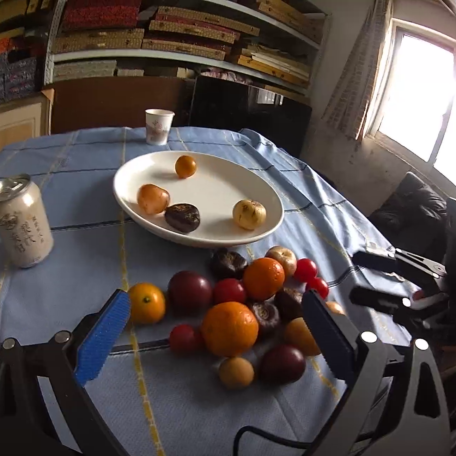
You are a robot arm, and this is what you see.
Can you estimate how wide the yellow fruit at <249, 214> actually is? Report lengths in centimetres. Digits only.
4.3

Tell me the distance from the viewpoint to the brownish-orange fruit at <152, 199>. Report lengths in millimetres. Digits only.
253

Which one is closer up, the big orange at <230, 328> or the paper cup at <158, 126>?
big orange

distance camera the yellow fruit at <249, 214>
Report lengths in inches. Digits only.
10.7

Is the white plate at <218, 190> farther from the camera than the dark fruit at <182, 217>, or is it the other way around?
white plate

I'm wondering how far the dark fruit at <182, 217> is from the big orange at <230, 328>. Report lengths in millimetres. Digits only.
144

